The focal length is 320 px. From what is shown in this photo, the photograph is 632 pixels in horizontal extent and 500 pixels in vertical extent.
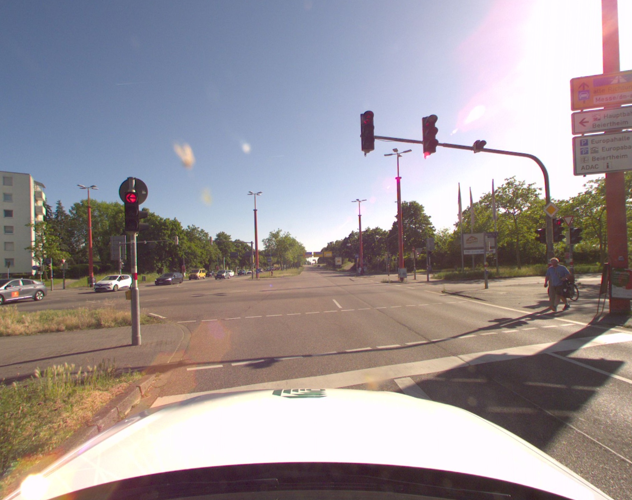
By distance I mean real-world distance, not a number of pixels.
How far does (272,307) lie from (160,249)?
185 ft

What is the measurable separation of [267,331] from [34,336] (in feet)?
19.7

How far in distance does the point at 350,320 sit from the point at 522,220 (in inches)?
1389

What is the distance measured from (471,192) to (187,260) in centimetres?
5943

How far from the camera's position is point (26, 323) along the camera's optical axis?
861cm

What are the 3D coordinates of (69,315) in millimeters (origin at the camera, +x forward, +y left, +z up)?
(9443, 7641, -1998)

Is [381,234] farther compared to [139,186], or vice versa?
[381,234]

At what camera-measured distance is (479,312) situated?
35.6 ft

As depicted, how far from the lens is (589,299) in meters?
14.0

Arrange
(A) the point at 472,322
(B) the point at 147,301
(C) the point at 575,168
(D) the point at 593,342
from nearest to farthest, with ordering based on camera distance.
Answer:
(D) the point at 593,342
(A) the point at 472,322
(C) the point at 575,168
(B) the point at 147,301

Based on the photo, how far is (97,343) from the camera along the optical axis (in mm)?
6654

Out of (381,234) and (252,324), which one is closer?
(252,324)

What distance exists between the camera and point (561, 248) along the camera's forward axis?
258 feet

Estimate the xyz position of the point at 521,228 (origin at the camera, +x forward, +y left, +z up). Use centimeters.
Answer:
(3916, -2348, 235)

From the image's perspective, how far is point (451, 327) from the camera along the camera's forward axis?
821cm

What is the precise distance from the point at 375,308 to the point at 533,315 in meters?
4.76

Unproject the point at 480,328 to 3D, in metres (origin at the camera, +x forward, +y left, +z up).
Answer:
(8.15, -4.00, -1.90)

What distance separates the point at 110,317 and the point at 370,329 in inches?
294

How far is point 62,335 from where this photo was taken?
757cm

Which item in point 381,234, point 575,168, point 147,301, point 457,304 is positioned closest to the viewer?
point 575,168

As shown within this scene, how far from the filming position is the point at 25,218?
176 feet

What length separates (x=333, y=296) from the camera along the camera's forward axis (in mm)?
16941

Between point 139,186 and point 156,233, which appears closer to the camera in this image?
point 139,186
